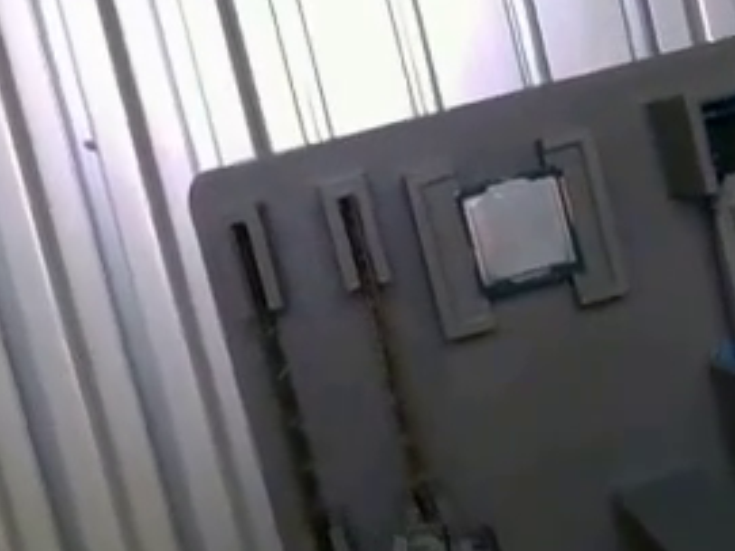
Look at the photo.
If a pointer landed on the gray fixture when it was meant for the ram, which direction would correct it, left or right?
Left.
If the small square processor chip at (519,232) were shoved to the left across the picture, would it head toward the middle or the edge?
The middle.
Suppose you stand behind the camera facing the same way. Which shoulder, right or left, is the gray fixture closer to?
Right.
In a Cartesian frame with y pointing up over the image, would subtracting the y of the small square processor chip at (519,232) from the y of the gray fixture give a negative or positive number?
Negative.
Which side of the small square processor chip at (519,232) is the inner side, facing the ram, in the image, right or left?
Left.
